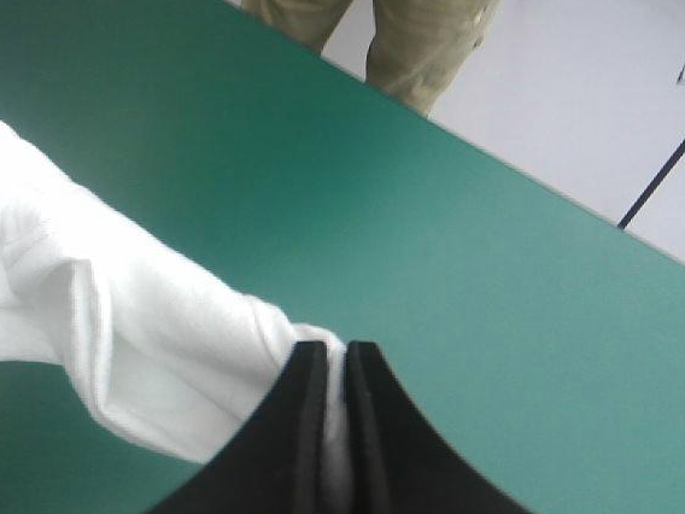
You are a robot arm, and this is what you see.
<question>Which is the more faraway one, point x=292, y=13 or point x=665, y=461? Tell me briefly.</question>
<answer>Looks like point x=292, y=13.</answer>
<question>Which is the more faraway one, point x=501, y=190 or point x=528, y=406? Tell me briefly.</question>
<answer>Looks like point x=501, y=190.</answer>
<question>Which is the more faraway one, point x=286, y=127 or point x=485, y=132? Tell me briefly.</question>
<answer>Looks like point x=485, y=132.</answer>
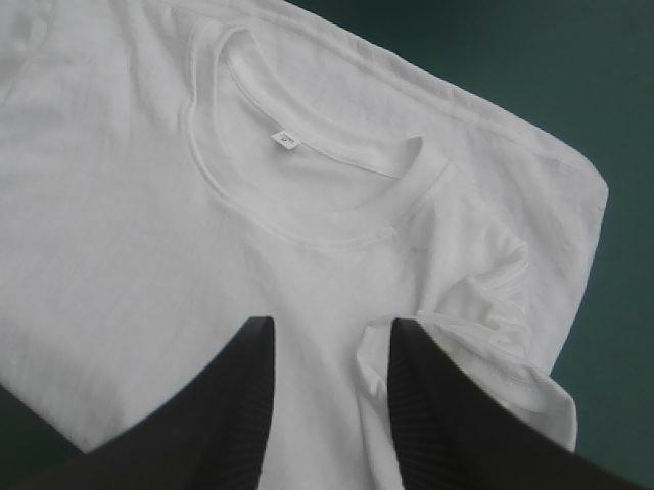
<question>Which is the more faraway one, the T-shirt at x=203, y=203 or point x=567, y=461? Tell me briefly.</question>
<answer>Looks like the T-shirt at x=203, y=203.</answer>
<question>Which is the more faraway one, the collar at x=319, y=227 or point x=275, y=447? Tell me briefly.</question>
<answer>Looks like the collar at x=319, y=227.</answer>
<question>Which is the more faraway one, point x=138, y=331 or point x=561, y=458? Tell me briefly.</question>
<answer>Looks like point x=138, y=331.</answer>
